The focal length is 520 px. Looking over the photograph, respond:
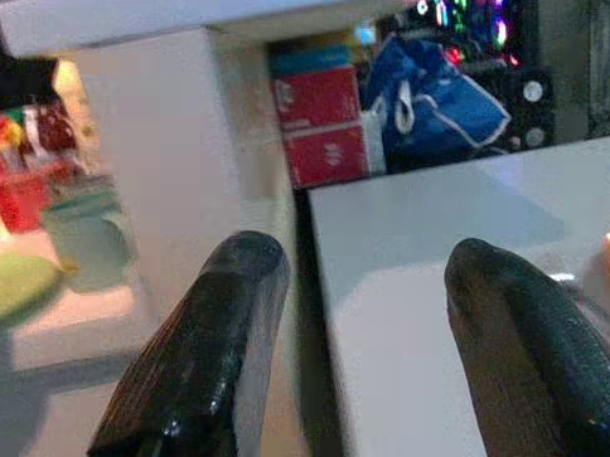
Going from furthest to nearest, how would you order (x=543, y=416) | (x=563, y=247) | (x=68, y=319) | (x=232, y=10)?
(x=563, y=247) > (x=68, y=319) > (x=232, y=10) > (x=543, y=416)

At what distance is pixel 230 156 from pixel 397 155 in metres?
0.680

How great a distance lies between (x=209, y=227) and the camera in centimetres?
35.2

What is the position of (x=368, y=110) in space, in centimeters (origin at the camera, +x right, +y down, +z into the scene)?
(12.2, -22.6, 97.0)

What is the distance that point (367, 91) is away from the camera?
100.3cm

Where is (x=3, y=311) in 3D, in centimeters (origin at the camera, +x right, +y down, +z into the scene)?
(-24.4, 6.7, 42.6)

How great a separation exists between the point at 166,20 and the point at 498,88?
99.7 cm

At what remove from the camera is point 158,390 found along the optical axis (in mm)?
62

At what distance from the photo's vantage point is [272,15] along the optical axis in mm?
328

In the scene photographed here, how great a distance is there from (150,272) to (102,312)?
0.193ft

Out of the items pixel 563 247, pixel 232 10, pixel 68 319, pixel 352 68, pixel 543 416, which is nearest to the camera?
pixel 543 416

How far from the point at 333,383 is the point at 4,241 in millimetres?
510

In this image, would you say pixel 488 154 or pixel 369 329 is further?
pixel 488 154

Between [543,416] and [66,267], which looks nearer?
[543,416]

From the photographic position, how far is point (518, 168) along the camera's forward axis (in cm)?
80.1

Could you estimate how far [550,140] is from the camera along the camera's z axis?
115.6 centimetres

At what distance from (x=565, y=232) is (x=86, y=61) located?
485 millimetres

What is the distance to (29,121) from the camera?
0.785 meters

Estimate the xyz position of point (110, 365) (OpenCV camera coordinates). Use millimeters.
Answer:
(-152, 107, 410)

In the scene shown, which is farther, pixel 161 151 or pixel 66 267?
pixel 66 267

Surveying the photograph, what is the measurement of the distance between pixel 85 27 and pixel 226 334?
1.003 feet

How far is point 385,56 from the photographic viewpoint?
959 mm

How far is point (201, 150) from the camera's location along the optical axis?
1.097ft
